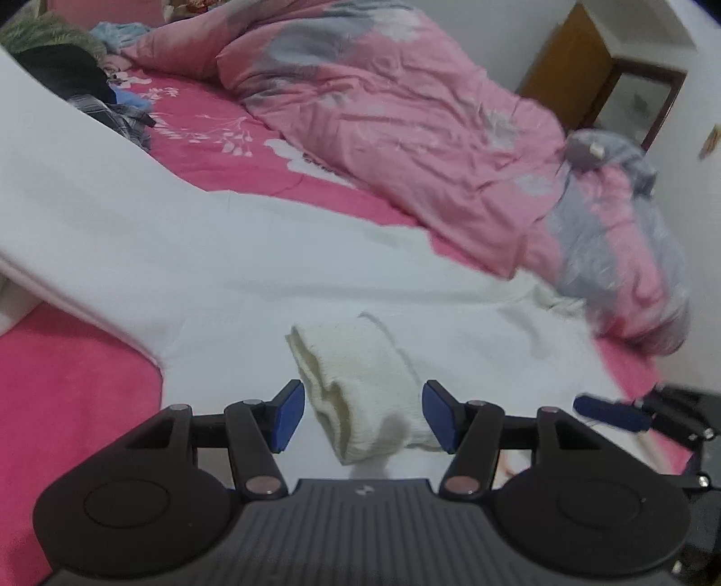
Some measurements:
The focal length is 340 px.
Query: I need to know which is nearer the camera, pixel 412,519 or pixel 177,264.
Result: Pixel 412,519
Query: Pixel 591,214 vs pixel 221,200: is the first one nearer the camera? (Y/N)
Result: N
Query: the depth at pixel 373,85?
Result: 512 mm
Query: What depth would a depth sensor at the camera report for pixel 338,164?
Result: 458 mm
